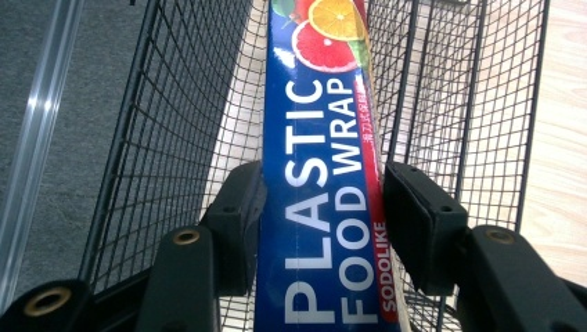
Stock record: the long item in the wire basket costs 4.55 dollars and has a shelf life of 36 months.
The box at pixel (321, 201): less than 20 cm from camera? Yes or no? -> yes
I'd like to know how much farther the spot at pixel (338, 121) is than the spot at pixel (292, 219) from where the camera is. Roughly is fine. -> The depth of the spot at pixel (338, 121) exceeds that of the spot at pixel (292, 219) by 2 cm.
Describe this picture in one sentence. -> A black robotic gripper is positioned around a long blue box of plastic food wrap in a black wire mesh basket.
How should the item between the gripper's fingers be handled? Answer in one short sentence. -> Grip it gently by its sides so the cardboard isn't crushed.
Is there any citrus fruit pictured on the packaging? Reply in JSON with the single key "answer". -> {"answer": "yes"}
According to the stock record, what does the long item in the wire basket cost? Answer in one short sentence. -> It costs 4.55 dollars.
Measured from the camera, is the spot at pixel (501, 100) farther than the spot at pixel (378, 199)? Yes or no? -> yes
